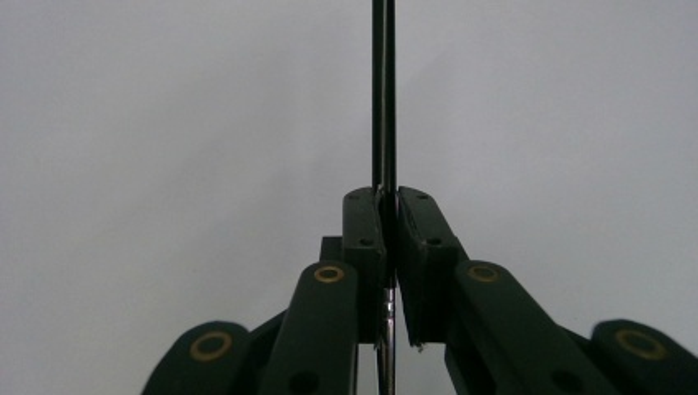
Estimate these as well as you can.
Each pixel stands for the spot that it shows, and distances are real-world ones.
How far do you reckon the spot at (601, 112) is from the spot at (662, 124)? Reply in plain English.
A straight line from the spot at (601, 112) to the spot at (662, 124) would be 2.8 cm long.
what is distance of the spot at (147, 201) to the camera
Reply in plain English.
The distance from the camera to the spot at (147, 201) is 16.0 cm.
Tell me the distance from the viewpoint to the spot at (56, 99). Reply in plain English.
The depth of the spot at (56, 99) is 17.6 cm.
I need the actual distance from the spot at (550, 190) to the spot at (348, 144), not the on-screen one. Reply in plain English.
The distance from the spot at (550, 190) to the spot at (348, 144) is 9.3 cm.
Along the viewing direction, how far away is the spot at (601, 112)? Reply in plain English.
The scene depth at the spot at (601, 112) is 16.9 cm.
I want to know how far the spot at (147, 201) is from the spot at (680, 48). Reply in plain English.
distance from the spot at (147, 201) to the spot at (680, 48) is roughly 26.9 cm
